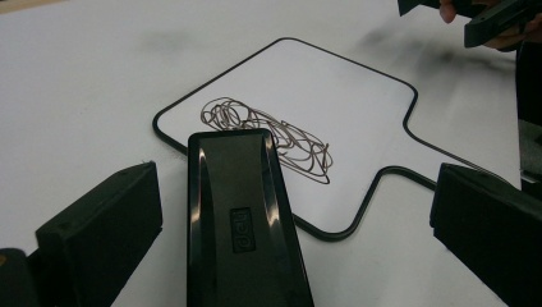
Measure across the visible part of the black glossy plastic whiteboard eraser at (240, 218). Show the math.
Physical size ≈ 4.8 cm
Edges: (188, 218), (292, 218)
Size in the image = 292 − 188 = 104 px
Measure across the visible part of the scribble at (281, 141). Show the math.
Physical size ≈ 11.0 cm
Edges: (206, 104), (330, 166)
Size in the image = √((330 − 206)² + (166 − 104)²) = 139 px
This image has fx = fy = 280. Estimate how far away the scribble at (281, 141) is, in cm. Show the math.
Depth = focal length × physical size ÷ size in the image = 280 × 11.0 ÷ 139 = 22.2 cm
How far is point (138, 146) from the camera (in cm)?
19.1
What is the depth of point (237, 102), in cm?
23.2
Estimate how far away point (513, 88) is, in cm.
30.9
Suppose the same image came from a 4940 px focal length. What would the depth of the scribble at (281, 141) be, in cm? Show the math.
Depth = focal length × physical size ÷ size in the image = 4940 × 11.0 ÷ 139 = 390.9 cm
